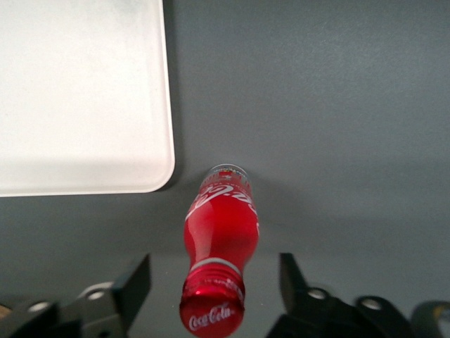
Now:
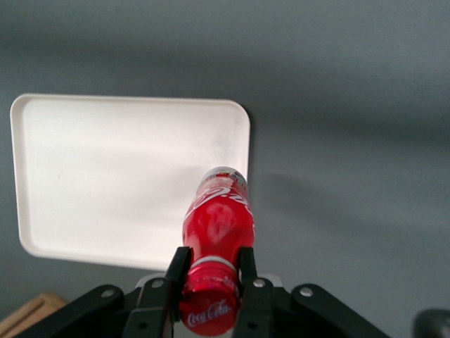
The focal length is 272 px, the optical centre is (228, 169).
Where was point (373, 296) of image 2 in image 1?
[364, 187]
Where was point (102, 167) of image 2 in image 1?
out of view
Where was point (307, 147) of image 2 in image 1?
out of view
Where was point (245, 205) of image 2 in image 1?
moved
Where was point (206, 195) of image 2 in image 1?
moved
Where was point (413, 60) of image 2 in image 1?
out of view
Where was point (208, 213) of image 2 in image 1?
moved
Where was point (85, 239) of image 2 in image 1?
out of view
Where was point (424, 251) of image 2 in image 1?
[429, 113]
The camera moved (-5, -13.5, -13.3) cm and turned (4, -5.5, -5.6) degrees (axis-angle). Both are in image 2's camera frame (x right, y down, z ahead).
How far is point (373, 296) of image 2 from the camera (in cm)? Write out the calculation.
Match in image 1: (364, 187)
Lens distortion: small
Corrected for the turn = (364, 187) rotated by (-4, 5.5, 5.6) degrees = (396, 223)
Disparity in y = 223 - 296 = -73 px
Pixels from centre = 223 - 169 = 54 px
Depth = (focal length · move down - pixels from centre · move ahead) / disparity = (272 · (-13.5) - 54 · (-13.3)) / (-73) = (-3672 - (-718.2)) / (-73) = -2953.8 / (-73) = 40.5 cm
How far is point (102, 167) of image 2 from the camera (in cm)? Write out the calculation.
Match in image 1: out of view, so can't triangulate
Depth by eye ≈ 42.6 cm
